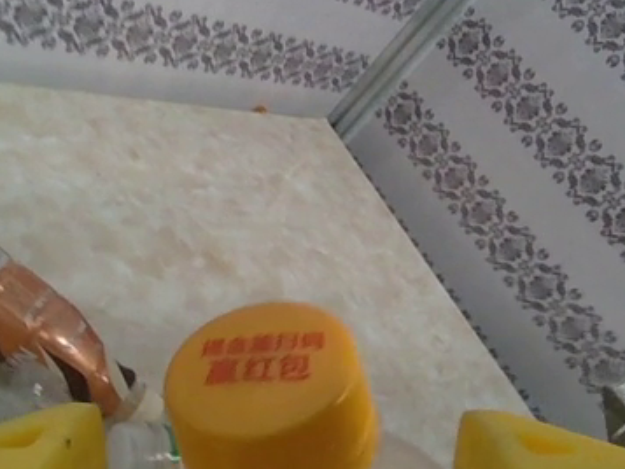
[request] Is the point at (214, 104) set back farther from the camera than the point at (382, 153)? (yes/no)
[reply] no
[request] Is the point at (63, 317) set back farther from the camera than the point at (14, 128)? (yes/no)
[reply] no
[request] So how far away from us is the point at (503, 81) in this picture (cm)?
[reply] The depth is 87.2 cm.
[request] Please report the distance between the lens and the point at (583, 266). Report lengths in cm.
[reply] About 82.9 cm.
